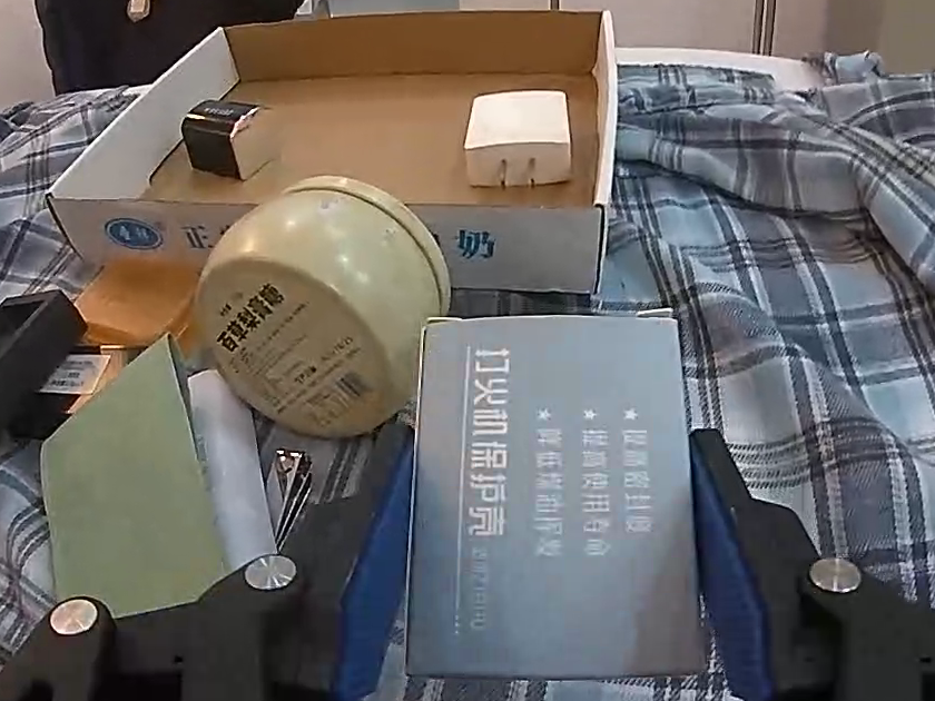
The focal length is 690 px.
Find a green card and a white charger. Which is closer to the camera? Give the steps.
Green card: pixel (130, 505), depth: about 15.5 cm
White charger: pixel (514, 138), depth: about 28.7 cm
Compare the depths: 15.5 < 28.7
Closer: green card
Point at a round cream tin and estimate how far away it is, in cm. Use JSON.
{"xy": [325, 305], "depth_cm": 16.7}
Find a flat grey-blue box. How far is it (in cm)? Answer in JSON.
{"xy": [553, 494], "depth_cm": 11.0}
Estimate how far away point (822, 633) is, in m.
0.07
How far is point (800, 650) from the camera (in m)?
0.06
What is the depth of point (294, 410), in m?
0.19
